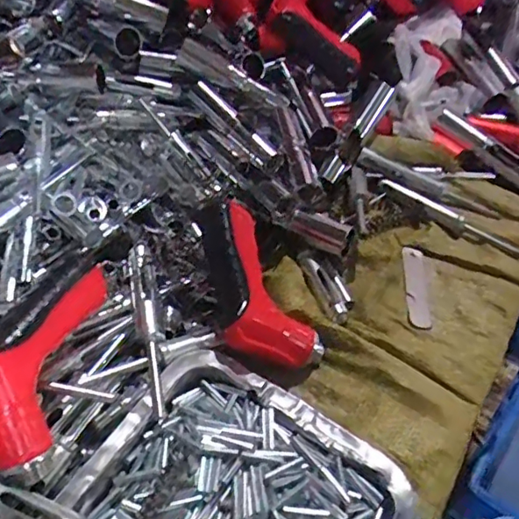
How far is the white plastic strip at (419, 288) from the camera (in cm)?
45.9
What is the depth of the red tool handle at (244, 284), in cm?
39.1
